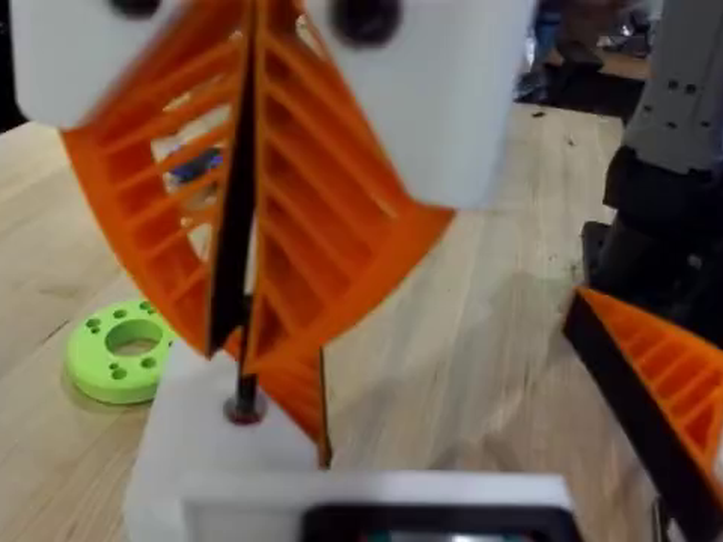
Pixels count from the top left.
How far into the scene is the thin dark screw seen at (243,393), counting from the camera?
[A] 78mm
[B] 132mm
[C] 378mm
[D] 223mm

B

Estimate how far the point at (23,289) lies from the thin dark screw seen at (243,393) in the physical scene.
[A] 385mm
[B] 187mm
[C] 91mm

A

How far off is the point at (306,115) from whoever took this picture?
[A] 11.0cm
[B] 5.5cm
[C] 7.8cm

A

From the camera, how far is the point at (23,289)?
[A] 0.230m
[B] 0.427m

B

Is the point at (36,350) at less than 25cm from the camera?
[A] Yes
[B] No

B

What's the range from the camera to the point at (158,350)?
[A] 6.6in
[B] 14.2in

B

